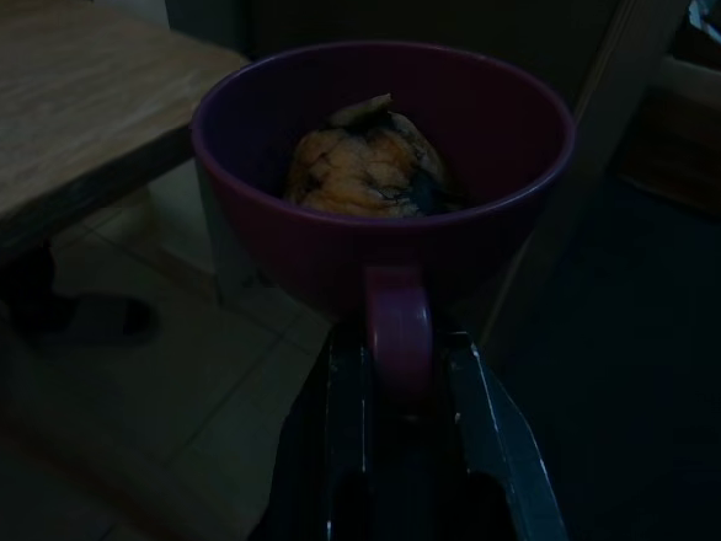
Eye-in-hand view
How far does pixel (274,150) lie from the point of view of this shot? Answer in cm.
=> 16.7 cm
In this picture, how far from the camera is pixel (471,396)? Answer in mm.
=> 74 mm
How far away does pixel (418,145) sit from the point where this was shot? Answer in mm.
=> 153 mm
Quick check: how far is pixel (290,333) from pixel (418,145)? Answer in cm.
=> 92.2 cm
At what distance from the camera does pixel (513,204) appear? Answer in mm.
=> 91 mm
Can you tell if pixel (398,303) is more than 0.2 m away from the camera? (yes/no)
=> no
